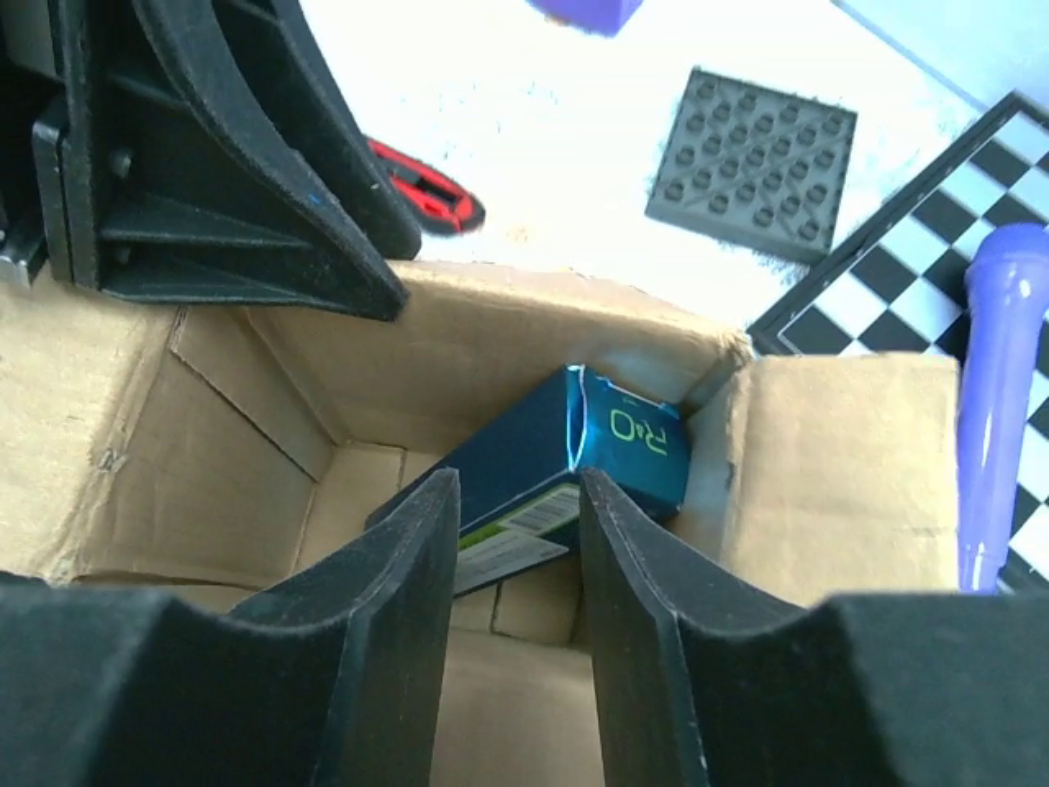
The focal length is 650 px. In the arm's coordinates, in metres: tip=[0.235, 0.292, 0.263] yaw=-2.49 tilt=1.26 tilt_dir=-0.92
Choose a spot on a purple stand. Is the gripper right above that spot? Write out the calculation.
Purple stand: pixel (1007, 279)
Going straight down, the gripper lands at: (518, 552)
Offset right in the image ~ 0.294 m
Offset up in the image ~ 0.176 m
Image right, in the arm's axes = (cos(yaw), sin(yaw)) = (cos(-2.49), sin(-2.49)) = (-0.795, -0.606)
Image up, in the arm's axes = (-sin(yaw), cos(yaw)) = (0.606, -0.795)
Move = offset right * image right + offset up * image up = 0.294 * (-0.795, -0.606) + 0.176 * (0.606, -0.795) = (-0.127, -0.318) m
New position = tip + move = (0.235, 0.292) + (-0.127, -0.318) = (0.108, -0.026) m
Length of the move = sqrt((-0.127)**2 + (-0.318)**2) = 0.342 m
Lined up (within 0.02 m)? 0.342 >= 0.02, so no
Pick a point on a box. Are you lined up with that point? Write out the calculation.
Box: pixel (194, 451)
Going straight down, the gripper lands at: (518, 552)
Offset right in the image ~ -0.100 m
Offset up in the image ~ 0.020 m
Image right, in the arm's axes = (cos(yaw), sin(yaw)) = (cos(-2.49), sin(-2.49)) = (-0.795, -0.606)
Image up, in the arm's axes = (-sin(yaw), cos(yaw)) = (0.606, -0.795)
Move = offset right * image right + offset up * image up = -0.100 * (-0.795, -0.606) + 0.020 * (0.606, -0.795) = (0.092, 0.045) m
New position = tip + move = (0.235, 0.292) + (0.092, 0.045) = (0.327, 0.337) m
Length of the move = sqrt(0.092**2 + 0.045**2) = 0.102 m
Lined up (within 0.02 m)? 0.102 >= 0.02, so no
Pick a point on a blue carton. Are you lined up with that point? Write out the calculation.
Blue carton: pixel (518, 468)
Going straight down, the gripper lands at: (518, 552)
Offset right in the image ~ 0.000 m
Offset up in the image ~ 0.023 m
Image right, in the arm's axes = (cos(yaw), sin(yaw)) = (cos(-2.49), sin(-2.49)) = (-0.795, -0.606)
Image up, in the arm's axes = (-sin(yaw), cos(yaw)) = (0.606, -0.795)
Move = offset right * image right + offset up * image up = 0.000 * (-0.795, -0.606) + 0.023 * (0.606, -0.795) = (0.014, -0.018) m
New position = tip + move = (0.235, 0.292) + (0.014, -0.018) = (0.249, 0.274) m
Length of the move = sqrt(0.014**2 + (-0.018)**2) = 0.023 m
Lined up (within 0.02 m)? 0.023 >= 0.02, so no
